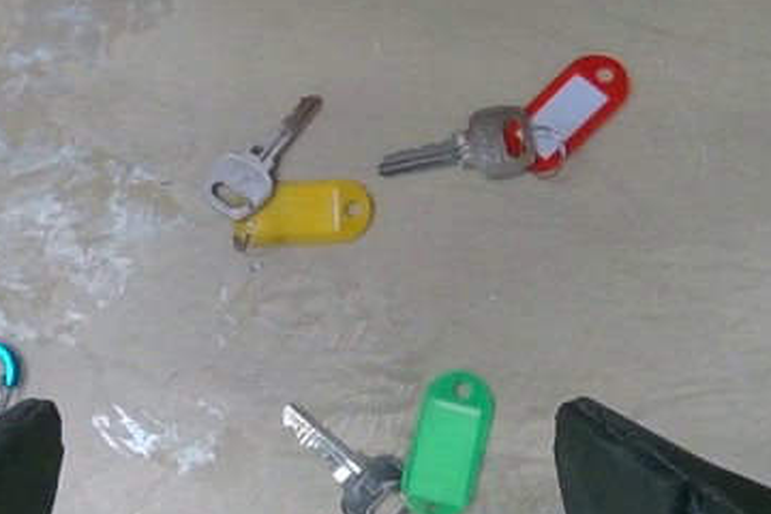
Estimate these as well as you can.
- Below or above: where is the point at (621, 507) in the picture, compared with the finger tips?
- The point at (621, 507) appears below the finger tips in the picture.
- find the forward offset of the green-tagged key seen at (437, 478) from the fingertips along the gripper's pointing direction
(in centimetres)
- 4.9 cm ahead.
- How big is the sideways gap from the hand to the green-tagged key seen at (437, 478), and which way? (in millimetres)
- That's 41 mm to the right.
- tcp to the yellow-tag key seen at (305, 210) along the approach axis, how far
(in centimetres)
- 13.2 cm or so.
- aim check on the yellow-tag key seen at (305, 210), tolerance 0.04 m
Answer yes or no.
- no
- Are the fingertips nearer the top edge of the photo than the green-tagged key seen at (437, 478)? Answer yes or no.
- Yes.
